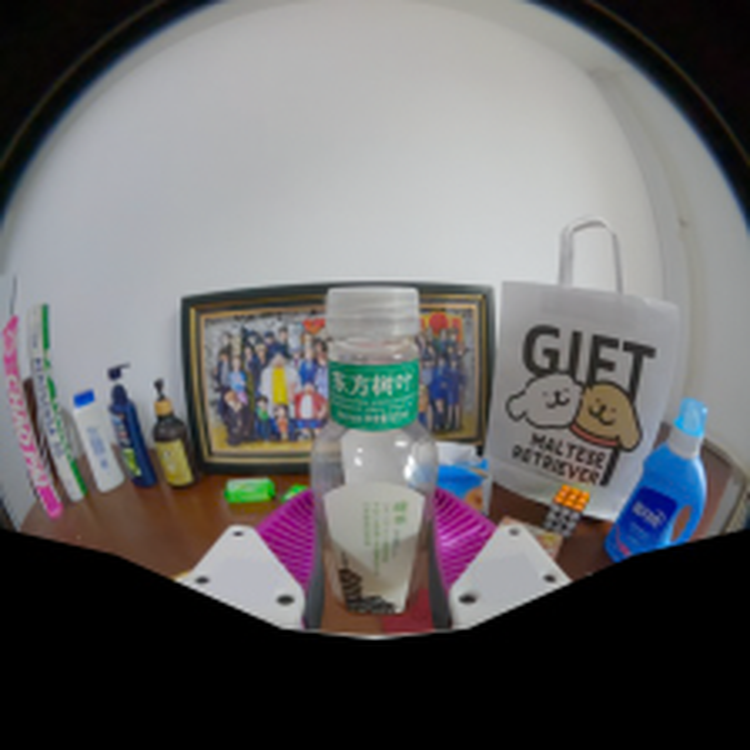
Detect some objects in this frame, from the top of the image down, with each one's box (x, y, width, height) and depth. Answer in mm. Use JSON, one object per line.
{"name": "white gift bag", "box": [485, 218, 195, 301], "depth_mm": 339}
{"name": "framed group photo", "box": [181, 281, 315, 191], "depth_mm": 497}
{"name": "amber pump bottle", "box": [154, 378, 44, 107], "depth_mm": 408}
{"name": "green soap package", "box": [224, 479, 51, 23], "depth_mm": 422}
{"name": "rubik's cube", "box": [542, 485, 47, 51], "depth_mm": 310}

